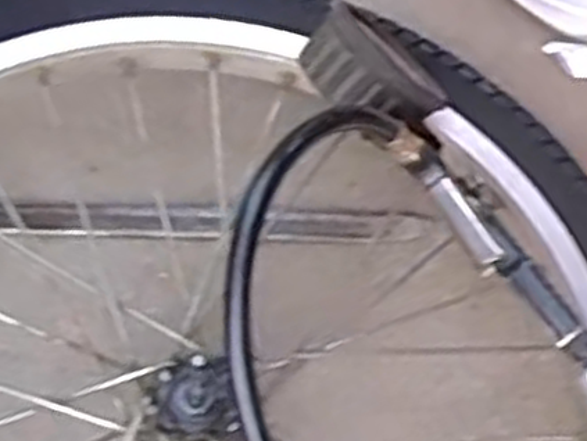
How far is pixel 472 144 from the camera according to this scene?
53.4 cm

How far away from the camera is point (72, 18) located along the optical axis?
52.6 cm

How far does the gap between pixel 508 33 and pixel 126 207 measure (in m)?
0.246

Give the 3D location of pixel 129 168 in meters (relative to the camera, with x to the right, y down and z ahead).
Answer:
(-0.090, -0.029, 0.572)

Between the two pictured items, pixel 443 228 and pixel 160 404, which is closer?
pixel 160 404

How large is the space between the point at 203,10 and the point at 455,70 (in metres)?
0.137

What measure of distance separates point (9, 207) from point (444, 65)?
0.247 meters

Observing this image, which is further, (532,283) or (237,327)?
(532,283)

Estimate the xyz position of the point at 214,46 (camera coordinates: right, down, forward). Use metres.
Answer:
(-0.042, -0.092, 0.544)

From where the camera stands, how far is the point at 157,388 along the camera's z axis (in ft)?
1.425

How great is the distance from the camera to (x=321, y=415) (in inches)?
20.86

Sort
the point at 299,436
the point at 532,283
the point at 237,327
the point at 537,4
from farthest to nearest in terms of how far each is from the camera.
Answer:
the point at 537,4, the point at 299,436, the point at 532,283, the point at 237,327

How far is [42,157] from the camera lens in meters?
0.572

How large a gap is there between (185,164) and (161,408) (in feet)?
0.582

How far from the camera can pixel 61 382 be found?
0.547m

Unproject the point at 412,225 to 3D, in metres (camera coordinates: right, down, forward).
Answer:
(0.066, 0.003, 0.559)

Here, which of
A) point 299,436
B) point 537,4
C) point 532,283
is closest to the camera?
point 532,283

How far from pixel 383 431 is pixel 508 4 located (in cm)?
26.9

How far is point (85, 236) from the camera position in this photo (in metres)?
0.565

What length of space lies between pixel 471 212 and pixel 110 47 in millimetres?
207

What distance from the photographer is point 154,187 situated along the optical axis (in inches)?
22.48

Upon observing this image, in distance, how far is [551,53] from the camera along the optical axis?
23.33 inches

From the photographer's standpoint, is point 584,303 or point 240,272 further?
point 584,303
